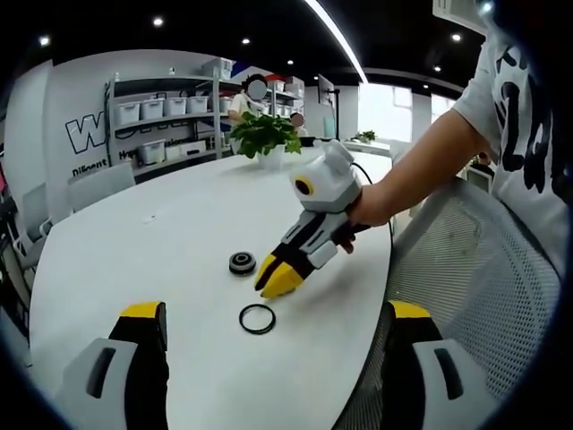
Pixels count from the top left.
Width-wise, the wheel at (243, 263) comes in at 0.041 m.
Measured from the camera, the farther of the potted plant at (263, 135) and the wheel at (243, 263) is the potted plant.
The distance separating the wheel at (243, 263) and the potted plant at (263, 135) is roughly 0.723 m.
